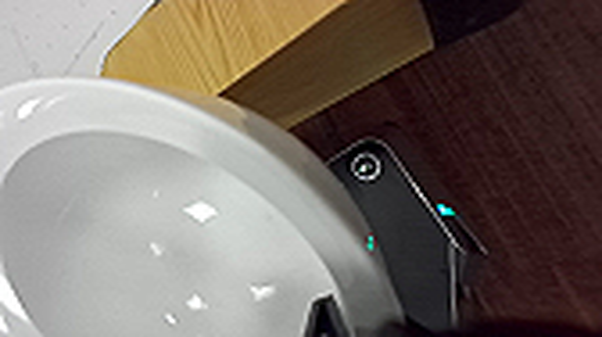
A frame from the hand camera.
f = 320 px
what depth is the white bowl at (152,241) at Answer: 178 mm
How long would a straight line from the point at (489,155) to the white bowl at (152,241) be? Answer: 831 mm
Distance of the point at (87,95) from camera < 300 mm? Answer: Yes
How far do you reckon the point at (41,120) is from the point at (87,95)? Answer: 27 mm
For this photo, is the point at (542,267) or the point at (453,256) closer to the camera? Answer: The point at (453,256)
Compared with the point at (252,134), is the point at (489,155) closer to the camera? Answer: No
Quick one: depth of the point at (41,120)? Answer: 128 mm
